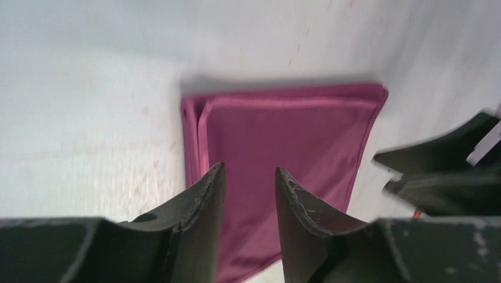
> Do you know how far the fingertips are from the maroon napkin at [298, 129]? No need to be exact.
13 centimetres
